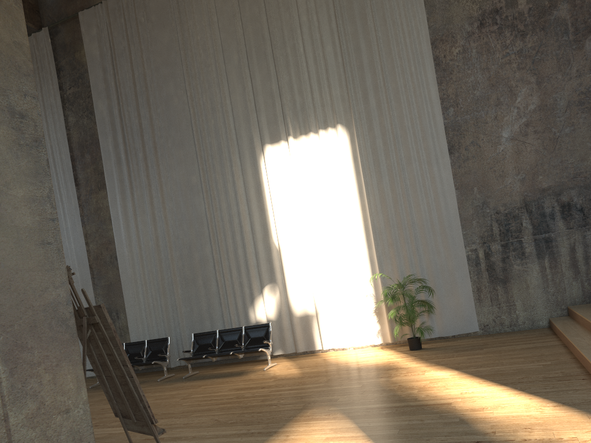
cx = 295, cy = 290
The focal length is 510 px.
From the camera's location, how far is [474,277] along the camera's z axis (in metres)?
9.38

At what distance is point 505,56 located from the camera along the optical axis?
8.96 m

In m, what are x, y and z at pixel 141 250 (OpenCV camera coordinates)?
(-3.58, -0.93, 11.78)

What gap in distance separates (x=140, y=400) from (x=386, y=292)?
20.1 ft

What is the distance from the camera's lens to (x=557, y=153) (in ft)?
28.8

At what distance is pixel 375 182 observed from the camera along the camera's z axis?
9.77m

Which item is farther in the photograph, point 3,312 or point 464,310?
point 464,310

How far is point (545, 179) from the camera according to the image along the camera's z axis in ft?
29.1

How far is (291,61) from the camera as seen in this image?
10198 millimetres

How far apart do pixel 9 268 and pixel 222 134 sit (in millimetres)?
8575

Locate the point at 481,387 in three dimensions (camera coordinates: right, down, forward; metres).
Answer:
(2.05, 1.08, 5.61)

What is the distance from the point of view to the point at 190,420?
636 centimetres

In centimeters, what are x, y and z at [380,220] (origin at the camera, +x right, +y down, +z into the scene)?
(164, -135, 976)

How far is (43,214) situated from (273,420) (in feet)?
11.3

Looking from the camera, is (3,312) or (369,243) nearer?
(3,312)

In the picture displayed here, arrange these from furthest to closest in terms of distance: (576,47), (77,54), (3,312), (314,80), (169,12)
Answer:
1. (77,54)
2. (169,12)
3. (314,80)
4. (576,47)
5. (3,312)

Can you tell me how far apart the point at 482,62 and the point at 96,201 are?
9.05 metres

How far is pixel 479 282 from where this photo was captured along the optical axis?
30.7 ft

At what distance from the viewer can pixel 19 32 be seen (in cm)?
323

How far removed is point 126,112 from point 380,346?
7.81 m

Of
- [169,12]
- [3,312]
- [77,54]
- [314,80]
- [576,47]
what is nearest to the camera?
[3,312]

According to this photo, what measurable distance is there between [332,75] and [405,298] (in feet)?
15.0

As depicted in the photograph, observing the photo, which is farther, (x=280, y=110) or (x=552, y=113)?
(x=280, y=110)
